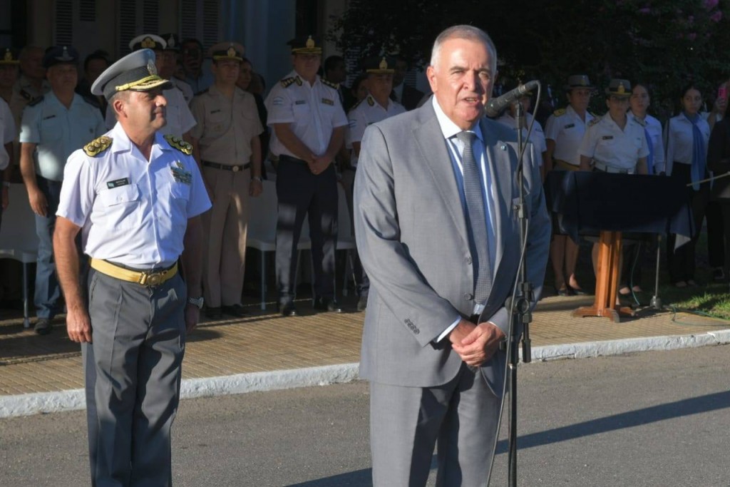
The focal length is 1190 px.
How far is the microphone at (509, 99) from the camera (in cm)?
394.1
